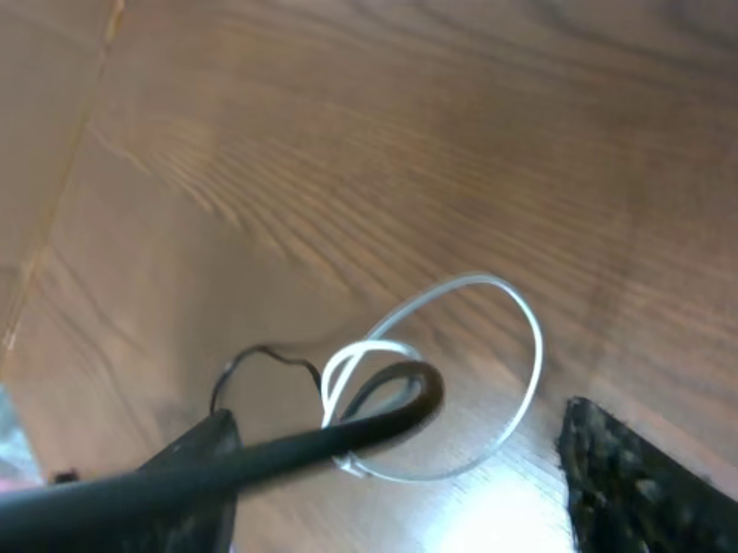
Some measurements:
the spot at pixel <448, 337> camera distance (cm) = 33.0
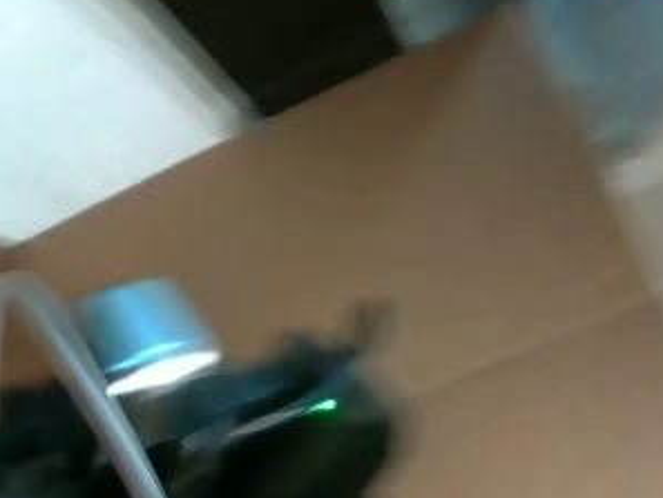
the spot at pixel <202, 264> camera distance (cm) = 97.6
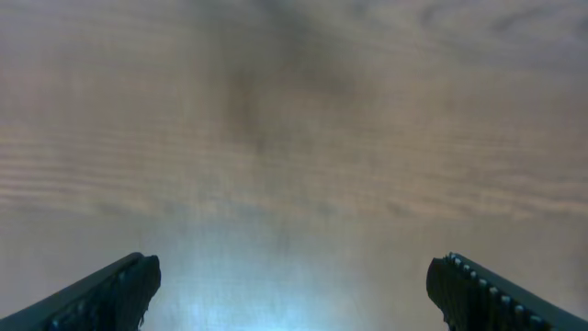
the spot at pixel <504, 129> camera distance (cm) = 37.7
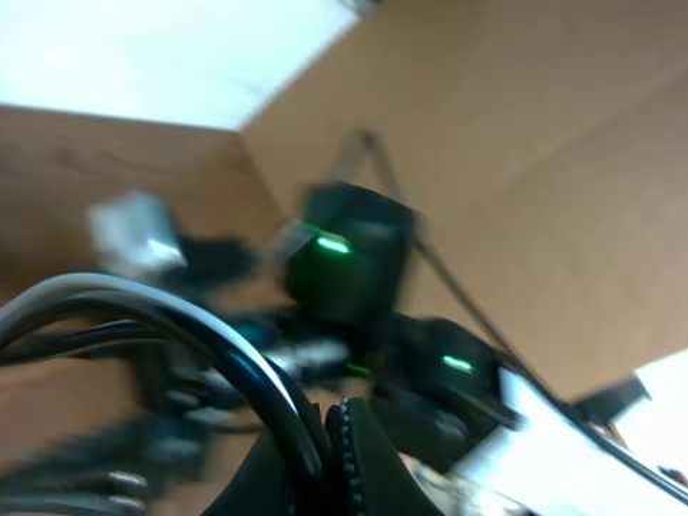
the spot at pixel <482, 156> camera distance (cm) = 85.1
